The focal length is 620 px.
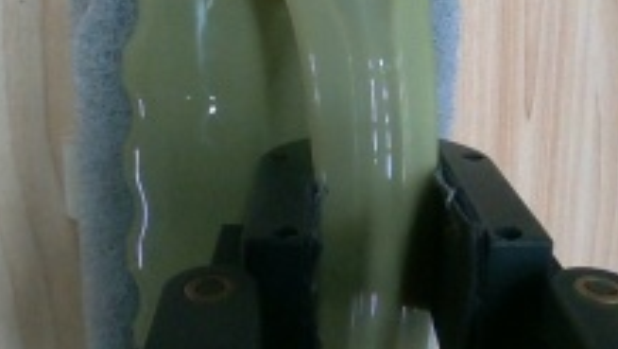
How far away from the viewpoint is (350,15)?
89 mm

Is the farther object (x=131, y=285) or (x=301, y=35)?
(x=131, y=285)

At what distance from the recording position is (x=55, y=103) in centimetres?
13.8

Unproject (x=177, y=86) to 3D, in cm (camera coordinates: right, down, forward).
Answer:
(-2.2, -1.5, 10.1)

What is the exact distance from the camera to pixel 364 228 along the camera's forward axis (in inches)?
3.60

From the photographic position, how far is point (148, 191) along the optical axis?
0.107m

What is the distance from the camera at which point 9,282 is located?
13.8cm

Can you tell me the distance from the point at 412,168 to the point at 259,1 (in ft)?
0.118

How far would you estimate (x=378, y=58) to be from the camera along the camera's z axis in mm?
90

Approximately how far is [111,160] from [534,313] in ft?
0.242

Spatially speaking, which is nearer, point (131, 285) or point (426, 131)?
point (426, 131)

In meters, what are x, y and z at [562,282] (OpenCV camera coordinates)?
(0.030, 0.013, 0.073)

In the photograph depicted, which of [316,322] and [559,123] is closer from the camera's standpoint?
[316,322]

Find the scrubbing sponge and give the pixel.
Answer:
[262,154]

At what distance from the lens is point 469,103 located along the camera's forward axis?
8.60 inches

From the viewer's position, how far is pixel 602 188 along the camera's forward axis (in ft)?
0.909

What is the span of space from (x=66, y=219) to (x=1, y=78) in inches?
1.37

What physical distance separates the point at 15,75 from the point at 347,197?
0.276 feet
